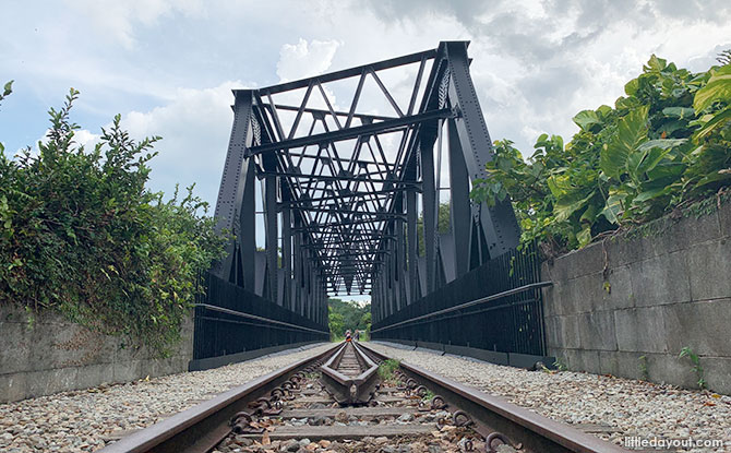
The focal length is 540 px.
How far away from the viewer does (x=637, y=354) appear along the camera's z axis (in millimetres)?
5102

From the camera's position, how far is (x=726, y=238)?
155 inches

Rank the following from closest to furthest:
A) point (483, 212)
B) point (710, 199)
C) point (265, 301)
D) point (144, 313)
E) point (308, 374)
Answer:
point (710, 199) → point (144, 313) → point (308, 374) → point (483, 212) → point (265, 301)

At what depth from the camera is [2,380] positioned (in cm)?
424

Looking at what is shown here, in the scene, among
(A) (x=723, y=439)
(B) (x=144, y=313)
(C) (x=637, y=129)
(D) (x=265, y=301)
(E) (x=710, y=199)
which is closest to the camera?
(A) (x=723, y=439)

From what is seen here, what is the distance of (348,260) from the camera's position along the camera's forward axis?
2005 inches

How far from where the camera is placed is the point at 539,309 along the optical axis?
7.30 metres

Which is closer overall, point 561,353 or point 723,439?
point 723,439

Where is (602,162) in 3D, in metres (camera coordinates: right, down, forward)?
(2.63, -0.71, 6.03)

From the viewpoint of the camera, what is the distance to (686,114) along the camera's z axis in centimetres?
625

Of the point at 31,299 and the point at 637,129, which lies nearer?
the point at 31,299

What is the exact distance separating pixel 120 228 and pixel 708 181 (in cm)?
572

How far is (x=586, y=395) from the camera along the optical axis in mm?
4438

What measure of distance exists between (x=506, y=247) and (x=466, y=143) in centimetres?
272

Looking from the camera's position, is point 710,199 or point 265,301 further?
point 265,301

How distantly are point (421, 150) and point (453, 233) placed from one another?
6.59 m

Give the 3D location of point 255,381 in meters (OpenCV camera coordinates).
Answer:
(-1.01, 1.43, 5.01)

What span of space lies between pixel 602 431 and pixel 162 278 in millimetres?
5726

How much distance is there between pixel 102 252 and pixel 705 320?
18.4ft

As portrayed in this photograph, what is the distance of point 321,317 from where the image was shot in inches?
2303

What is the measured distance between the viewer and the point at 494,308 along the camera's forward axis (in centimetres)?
882

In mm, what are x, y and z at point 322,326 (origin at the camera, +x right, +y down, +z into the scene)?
(-4330, 10086, 54688)

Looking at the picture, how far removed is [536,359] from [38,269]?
5822 mm
